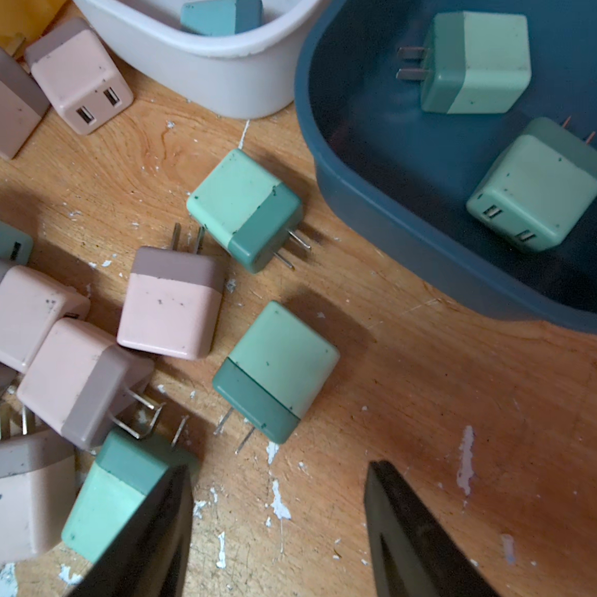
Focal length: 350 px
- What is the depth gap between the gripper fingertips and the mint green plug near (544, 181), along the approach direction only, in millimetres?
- about 98 millimetres
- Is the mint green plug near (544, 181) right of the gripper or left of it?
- right
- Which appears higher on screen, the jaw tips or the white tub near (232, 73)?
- the white tub near (232, 73)
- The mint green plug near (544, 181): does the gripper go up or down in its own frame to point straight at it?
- up
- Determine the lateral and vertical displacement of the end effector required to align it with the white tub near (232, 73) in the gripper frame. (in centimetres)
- left by 2.3 centimetres, then up by 9.6 centimetres
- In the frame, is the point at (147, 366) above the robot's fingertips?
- yes
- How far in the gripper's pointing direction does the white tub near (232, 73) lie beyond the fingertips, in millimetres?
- about 121 millimetres
